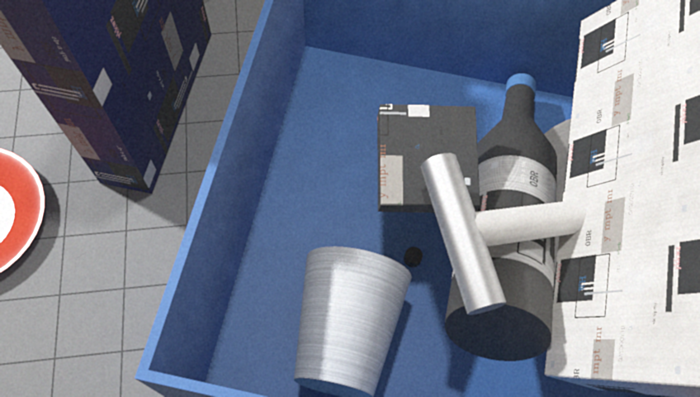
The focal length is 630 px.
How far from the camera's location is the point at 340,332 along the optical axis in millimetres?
479

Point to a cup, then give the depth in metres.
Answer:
(347, 319), 0.482 metres

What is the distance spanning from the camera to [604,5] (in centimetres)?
55.7

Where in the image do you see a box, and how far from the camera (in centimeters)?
[418, 143], 49.2 centimeters

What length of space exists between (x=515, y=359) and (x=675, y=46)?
0.828 feet

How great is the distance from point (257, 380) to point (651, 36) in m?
0.416

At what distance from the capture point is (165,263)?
23.09 inches

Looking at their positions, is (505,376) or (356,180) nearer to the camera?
(505,376)

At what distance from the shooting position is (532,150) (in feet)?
1.757

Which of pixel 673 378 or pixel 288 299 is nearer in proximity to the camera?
pixel 673 378

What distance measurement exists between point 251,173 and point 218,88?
0.524ft

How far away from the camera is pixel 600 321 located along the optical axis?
1.392 ft

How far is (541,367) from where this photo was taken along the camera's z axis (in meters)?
0.556

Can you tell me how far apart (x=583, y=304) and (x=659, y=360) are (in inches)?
2.88

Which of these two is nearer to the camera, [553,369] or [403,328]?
[553,369]

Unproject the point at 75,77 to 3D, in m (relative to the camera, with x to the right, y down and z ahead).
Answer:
(-0.194, -0.086, 0.446)

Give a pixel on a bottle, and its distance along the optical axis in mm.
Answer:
[517, 265], 452 mm

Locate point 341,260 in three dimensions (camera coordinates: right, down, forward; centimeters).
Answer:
(-0.7, 4.9, 49.8)

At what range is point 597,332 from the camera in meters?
0.424

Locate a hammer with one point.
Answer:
[487, 230]

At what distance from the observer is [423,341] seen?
0.561 m
